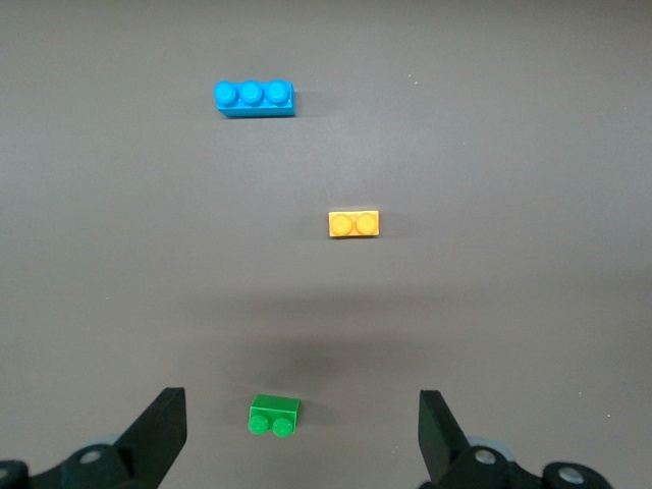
Q: Switching this landscape shot to portrait by rotating it 90 degrees to the left, is the small two-stud yellow block seen at [357, 223] below or above the blue brick seen at [250, 99]?
A: above
Q: Scanning this photo from bottom to top, which of the small two-stud yellow block seen at [357, 223] or the blue brick seen at [250, 99] do you reach last?
A: the blue brick
Q: Which direction, right or left, is a sideways-moving arm going if it passes over the blue brick seen at [250, 99] before the small two-stud yellow block seen at [357, 223]?
A: right
Q: Relative to the green brick seen at [272, 413], is a leftward gripper move in the camera view a move toward or away from it?
A: toward
